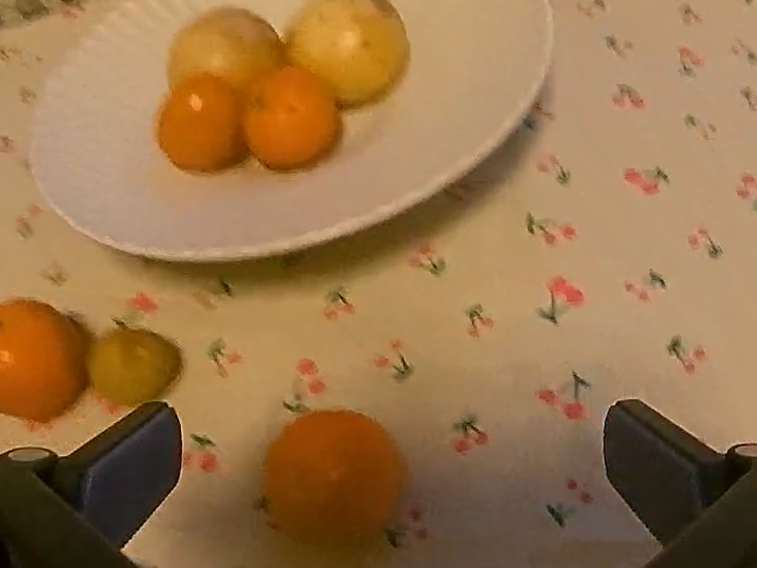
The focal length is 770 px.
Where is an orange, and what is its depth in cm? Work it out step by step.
Pixel: (332, 475)
Endpoints: (263, 477), (406, 477)
Size in pixels = 406 - 263 = 143 px
Real size: about 3.8 cm
Depth = focal length * real size / size in pixels = 770 * 3.8 / 143 = 20.5 cm
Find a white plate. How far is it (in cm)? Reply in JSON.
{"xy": [475, 10], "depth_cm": 30.6}
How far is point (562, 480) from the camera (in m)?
0.209
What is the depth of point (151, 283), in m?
0.283
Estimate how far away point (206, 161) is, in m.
0.286
